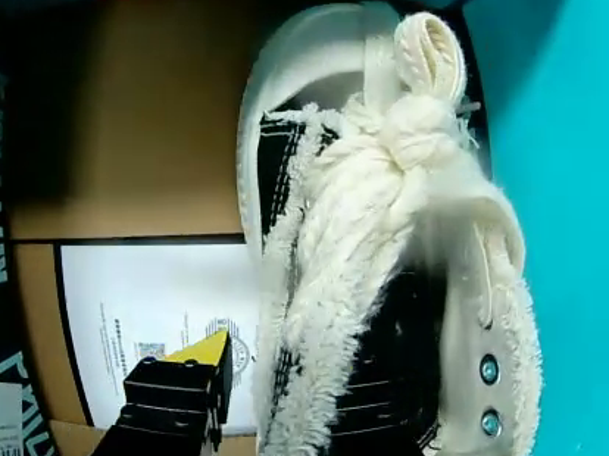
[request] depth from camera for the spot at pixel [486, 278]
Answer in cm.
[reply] 7.5 cm
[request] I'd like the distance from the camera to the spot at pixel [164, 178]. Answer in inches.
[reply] 5.1 in
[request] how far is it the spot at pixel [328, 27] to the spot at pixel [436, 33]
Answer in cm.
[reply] 3.7 cm
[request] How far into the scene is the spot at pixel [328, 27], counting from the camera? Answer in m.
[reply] 0.090 m
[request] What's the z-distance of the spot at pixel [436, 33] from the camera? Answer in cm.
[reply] 7.1 cm
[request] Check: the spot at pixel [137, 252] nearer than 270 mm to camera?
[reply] Yes
